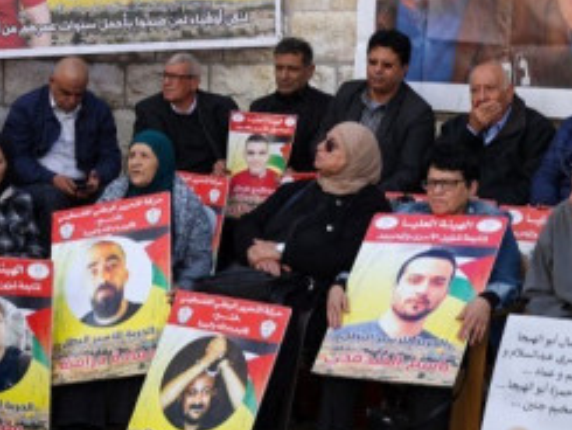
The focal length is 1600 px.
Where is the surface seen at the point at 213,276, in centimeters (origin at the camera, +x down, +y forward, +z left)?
(29, 747, 34)

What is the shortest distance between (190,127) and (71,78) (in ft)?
2.37

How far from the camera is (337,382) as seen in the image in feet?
21.8

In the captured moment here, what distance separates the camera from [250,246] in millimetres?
7639

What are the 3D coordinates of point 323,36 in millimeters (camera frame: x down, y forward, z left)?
(-1039, 9341, -215)

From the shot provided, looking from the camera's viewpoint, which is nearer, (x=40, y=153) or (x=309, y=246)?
(x=309, y=246)

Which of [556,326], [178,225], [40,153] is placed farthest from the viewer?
[40,153]

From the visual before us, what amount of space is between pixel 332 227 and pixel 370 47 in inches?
65.1

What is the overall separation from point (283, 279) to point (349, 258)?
325 millimetres

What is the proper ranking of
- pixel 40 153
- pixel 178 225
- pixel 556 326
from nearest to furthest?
1. pixel 556 326
2. pixel 178 225
3. pixel 40 153

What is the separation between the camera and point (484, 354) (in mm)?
6492

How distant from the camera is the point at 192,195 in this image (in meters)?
7.66

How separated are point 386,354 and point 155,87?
13.2 ft

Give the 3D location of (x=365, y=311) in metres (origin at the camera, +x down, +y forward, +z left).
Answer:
(0.40, 6.58, -0.32)

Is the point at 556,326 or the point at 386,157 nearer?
the point at 556,326

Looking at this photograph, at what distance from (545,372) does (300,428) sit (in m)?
1.88

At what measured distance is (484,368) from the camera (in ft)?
21.6

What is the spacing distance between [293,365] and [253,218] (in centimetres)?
121

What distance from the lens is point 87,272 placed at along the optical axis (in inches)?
285

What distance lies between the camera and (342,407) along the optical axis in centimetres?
663

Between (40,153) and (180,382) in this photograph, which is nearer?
(180,382)

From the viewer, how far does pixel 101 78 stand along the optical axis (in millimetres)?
10217

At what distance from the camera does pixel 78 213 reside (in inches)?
290
